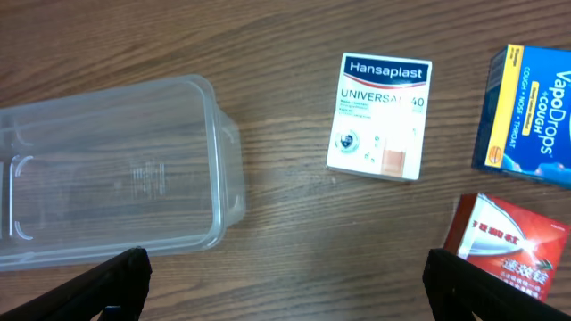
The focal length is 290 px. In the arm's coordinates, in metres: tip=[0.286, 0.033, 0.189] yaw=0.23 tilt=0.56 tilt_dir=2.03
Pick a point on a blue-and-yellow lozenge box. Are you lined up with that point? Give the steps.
Blue-and-yellow lozenge box: pixel (522, 148)
Spot straight below the gripper: (311, 216)
Error right in the picture ≈ 0.179 m
Error up in the picture ≈ 0.063 m
Picture right, in the arm's axes = (cos(yaw), sin(yaw)) = (cos(0.23), sin(0.23)) = (0.974, 0.228)
Picture up, in the arm's axes = (-sin(yaw), cos(yaw)) = (-0.228, 0.974)
Move = error right * picture right + error up * picture up = 0.179 * (0.974, 0.228) + 0.063 * (-0.228, 0.974) = (0.160, 0.102) m
Target = tip + move = (0.286, 0.033) + (0.160, 0.102) = (0.446, 0.135) m
Distance to move = sqrt(0.160^2 + 0.102^2) = 0.190 m
Lined up (within 0.02 m)? 0.190 >= 0.02, so no
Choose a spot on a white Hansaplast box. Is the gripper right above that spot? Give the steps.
White Hansaplast box: pixel (381, 103)
Spot straight below the gripper: (311, 216)
Error right in the picture ≈ 0.064 m
Error up in the picture ≈ 0.103 m
Picture right, in the arm's axes = (cos(yaw), sin(yaw)) = (cos(0.23), sin(0.23)) = (0.974, 0.228)
Picture up, in the arm's axes = (-sin(yaw), cos(yaw)) = (-0.228, 0.974)
Move = error right * picture right + error up * picture up = 0.064 * (0.974, 0.228) + 0.103 * (-0.228, 0.974) = (0.039, 0.115) m
Target = tip + move = (0.286, 0.033) + (0.039, 0.115) = (0.325, 0.148) m
Distance to move = sqrt(0.039^2 + 0.115^2) = 0.121 m
Lined up (within 0.02 m)? 0.121 >= 0.02, so no
